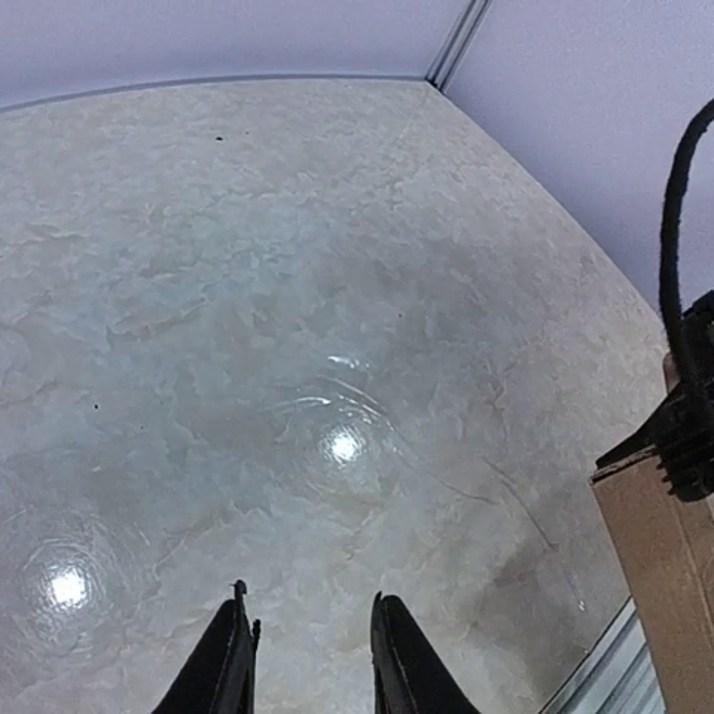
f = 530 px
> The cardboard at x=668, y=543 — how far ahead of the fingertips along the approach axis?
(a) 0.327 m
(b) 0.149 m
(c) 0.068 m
c
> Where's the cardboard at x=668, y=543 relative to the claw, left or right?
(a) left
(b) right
b
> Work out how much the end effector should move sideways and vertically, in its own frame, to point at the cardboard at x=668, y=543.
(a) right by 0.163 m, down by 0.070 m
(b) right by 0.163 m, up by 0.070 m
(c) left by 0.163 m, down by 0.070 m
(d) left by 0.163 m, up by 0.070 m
a
